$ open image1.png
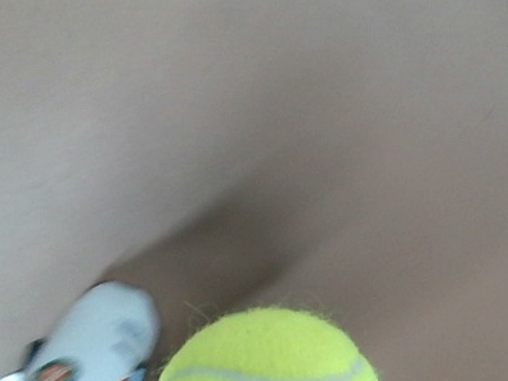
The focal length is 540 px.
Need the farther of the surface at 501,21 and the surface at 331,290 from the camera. The surface at 331,290.
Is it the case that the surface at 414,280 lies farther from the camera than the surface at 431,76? Yep.
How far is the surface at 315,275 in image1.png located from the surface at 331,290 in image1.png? 0.8 inches.
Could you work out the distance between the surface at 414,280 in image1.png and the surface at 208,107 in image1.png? 8.3 inches.
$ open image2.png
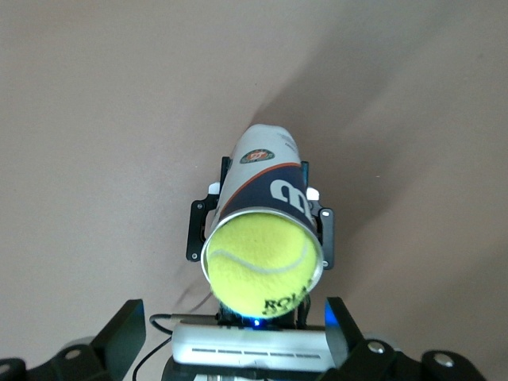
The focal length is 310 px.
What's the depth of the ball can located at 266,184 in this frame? 7.9 inches.
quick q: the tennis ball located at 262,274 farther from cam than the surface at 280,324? Nope.
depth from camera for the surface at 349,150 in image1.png 15.3 inches.
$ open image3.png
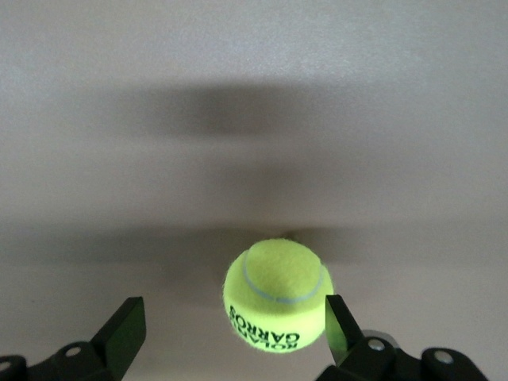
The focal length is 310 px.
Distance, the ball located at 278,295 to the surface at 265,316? 0.5 inches.
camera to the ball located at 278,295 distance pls 6.6 inches.
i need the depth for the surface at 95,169 8.2 inches.
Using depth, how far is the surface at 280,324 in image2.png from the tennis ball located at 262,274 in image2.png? 3.1 inches.
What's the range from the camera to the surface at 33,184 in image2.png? 16.0 inches.
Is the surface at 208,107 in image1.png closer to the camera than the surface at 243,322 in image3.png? Nope.
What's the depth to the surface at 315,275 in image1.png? 17.0 inches.
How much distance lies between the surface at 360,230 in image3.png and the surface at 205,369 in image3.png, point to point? 7.0 inches.
